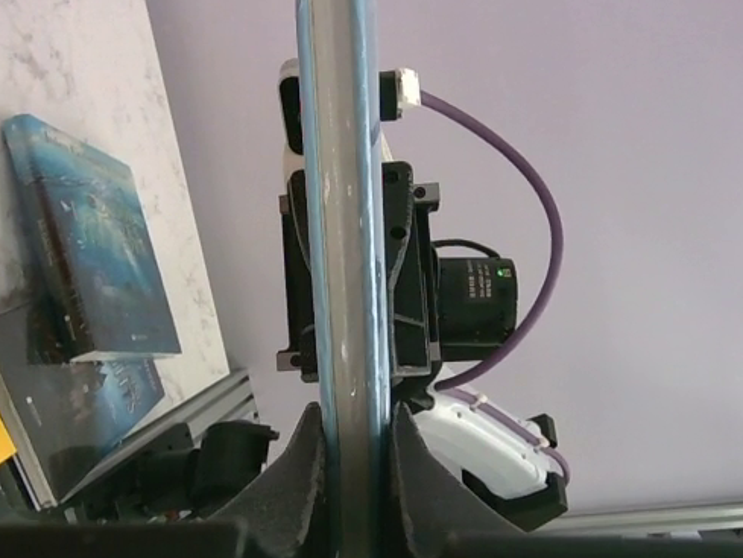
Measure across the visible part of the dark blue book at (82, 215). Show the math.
Actual size ≈ 22.0 cm
Edge pixels: (58, 129), (123, 357)
Apparent size = √((123 − 58)² + (357 − 129)²) = 237 px
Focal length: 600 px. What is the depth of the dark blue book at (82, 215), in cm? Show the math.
Distance = focal length × actual size / apparent size = 600 × 22.0 / 237 = 55.7 cm
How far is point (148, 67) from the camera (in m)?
0.764
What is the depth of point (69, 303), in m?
0.491
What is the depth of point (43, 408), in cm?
46.3
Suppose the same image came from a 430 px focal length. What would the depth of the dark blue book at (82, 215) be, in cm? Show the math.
Distance = focal length × actual size / apparent size = 430 × 22.0 / 237 = 39.9 cm
